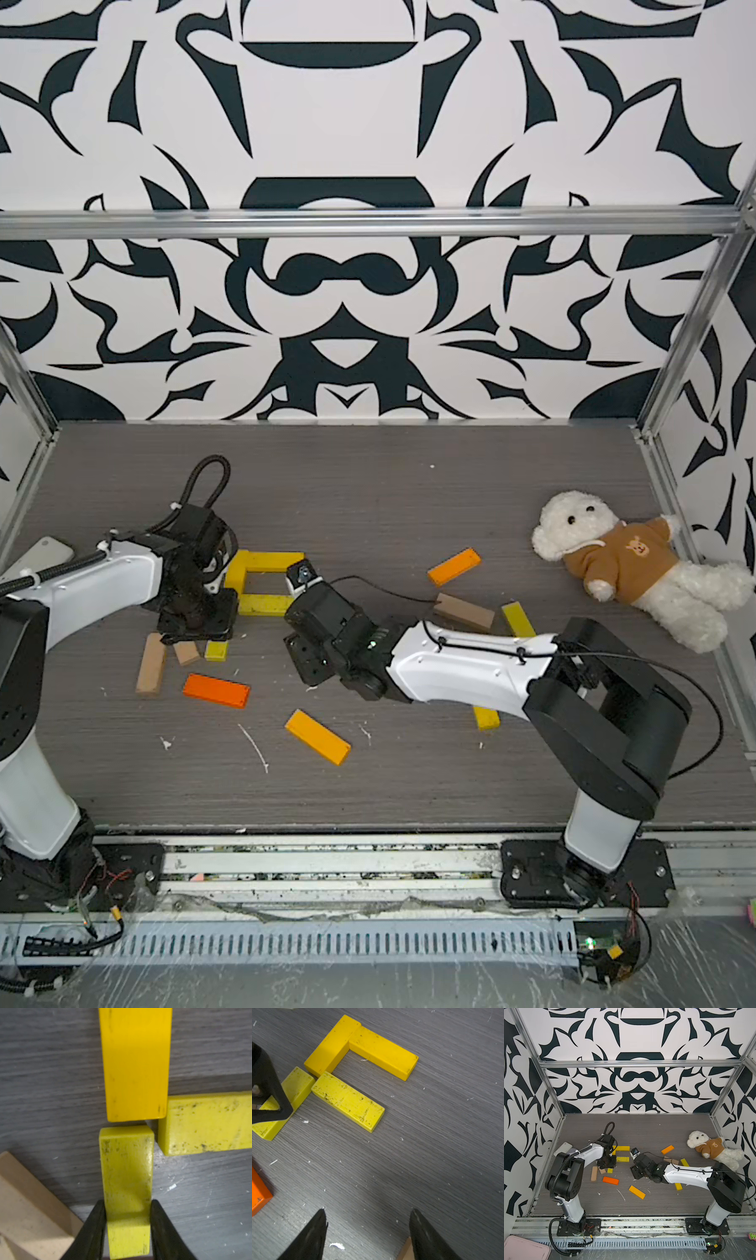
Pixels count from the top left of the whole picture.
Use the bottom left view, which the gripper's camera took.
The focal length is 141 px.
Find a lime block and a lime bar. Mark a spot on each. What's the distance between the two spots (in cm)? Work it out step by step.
Lime block: pixel (126, 1165), depth: about 7.0 cm
Lime bar: pixel (236, 1121), depth: about 7.3 cm
Difference across the image: about 6.1 cm
Depth difference = 7.3 - 7.0 = 0.3 cm
Distance = sqrt(difference across the image^2 + depth difference^2) = sqrt(6.1^2 + 0.3^2) = 6.1 cm
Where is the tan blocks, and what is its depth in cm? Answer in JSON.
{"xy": [13, 1199], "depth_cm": 7.5}
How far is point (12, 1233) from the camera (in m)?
0.082
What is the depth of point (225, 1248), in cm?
13.1
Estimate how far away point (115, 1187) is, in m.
0.074
